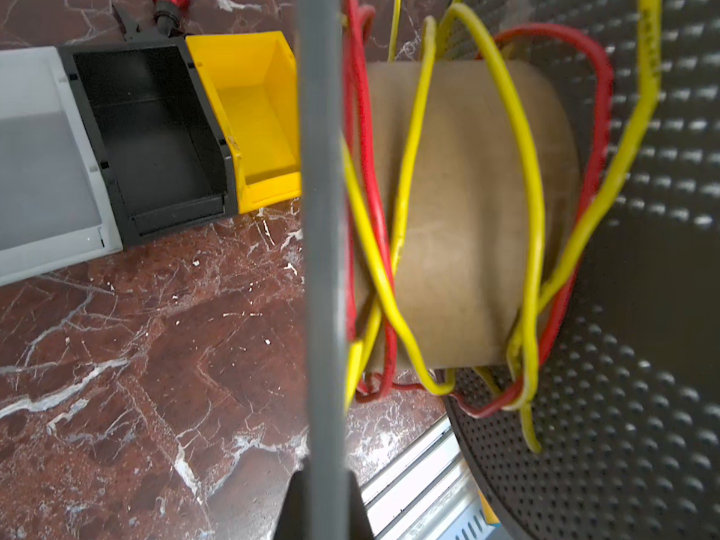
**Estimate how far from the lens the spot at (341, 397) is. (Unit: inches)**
1.8 in

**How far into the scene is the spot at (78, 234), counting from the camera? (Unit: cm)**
35.1 cm

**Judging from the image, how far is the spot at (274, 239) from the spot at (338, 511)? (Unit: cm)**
44.6 cm

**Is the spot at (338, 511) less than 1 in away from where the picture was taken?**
no

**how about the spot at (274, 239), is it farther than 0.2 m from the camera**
yes

